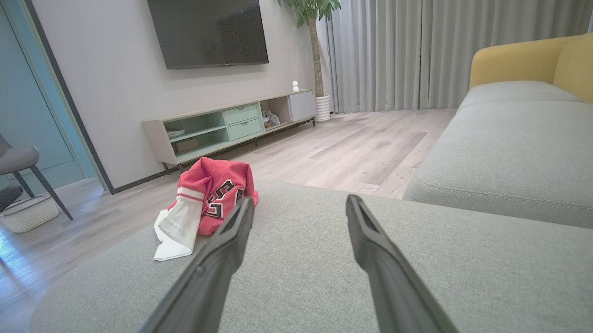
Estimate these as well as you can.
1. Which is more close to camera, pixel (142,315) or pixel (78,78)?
pixel (142,315)
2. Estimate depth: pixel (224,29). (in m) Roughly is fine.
2.2 m
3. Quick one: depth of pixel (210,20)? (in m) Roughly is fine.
2.1 m
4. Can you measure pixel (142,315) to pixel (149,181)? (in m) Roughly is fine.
2.1 m
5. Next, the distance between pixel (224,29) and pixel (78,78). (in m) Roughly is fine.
1.3 m
